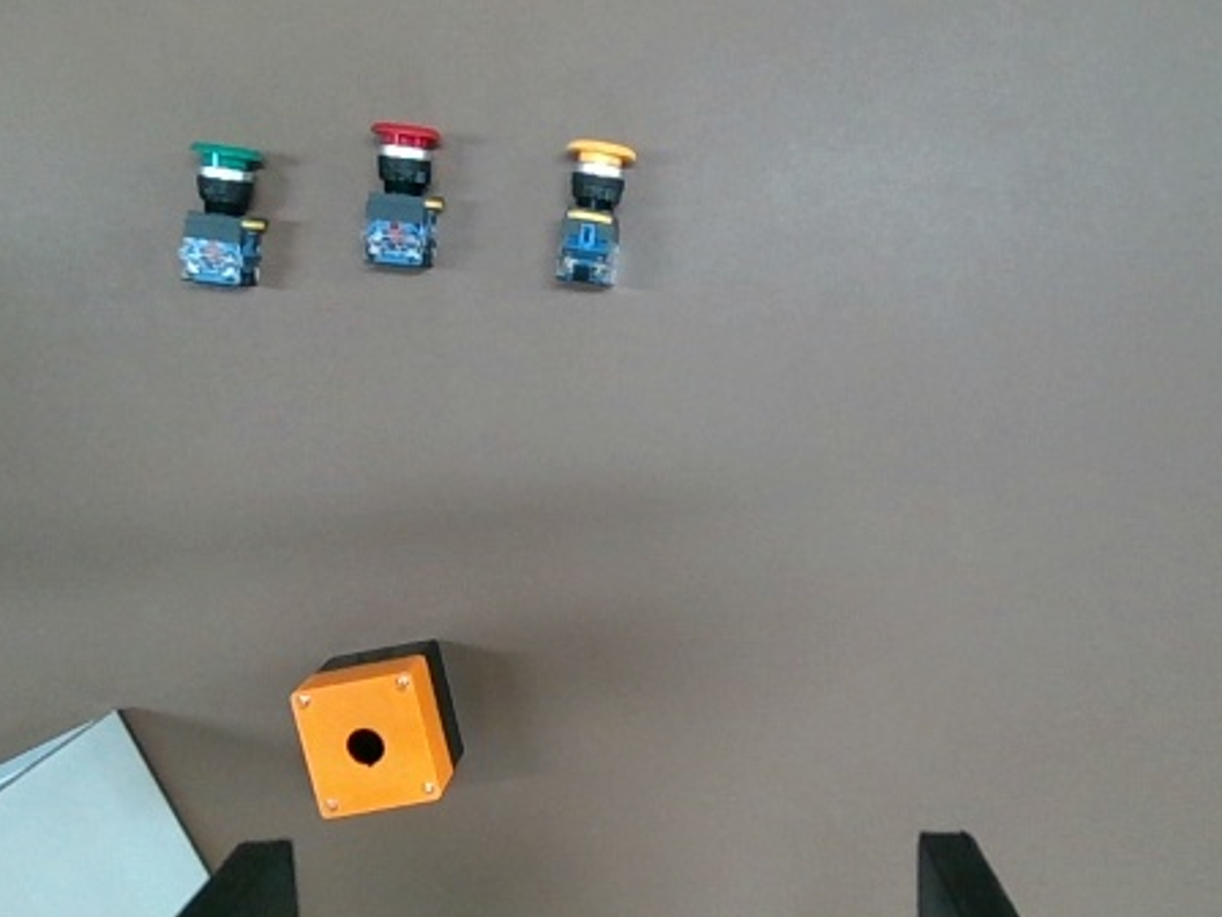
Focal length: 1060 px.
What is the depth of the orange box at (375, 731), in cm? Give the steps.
Physical size ≈ 8.6 cm
Edges: (304, 747), (453, 714)
Size in the image = √((453 − 304)² + (747 − 714)²) = 153 px
Depth = focal length × physical size ÷ size in the image = 1060 × 8.6 ÷ 153 = 59.6 cm
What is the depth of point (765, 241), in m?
0.616
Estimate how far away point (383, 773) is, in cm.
60.5
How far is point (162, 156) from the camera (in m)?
0.617
